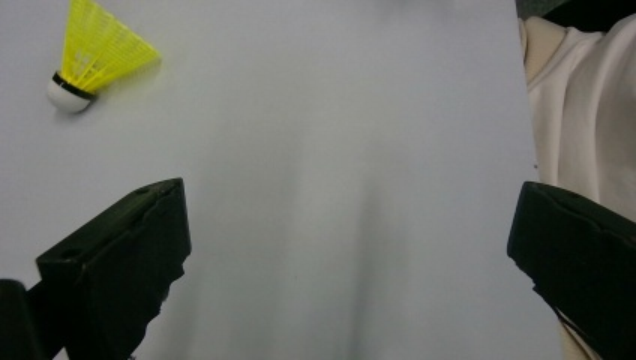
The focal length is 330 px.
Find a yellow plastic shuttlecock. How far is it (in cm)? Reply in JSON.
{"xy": [107, 51], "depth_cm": 23.3}
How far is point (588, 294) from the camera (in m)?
0.068
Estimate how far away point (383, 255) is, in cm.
19.7
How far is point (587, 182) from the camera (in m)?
0.229
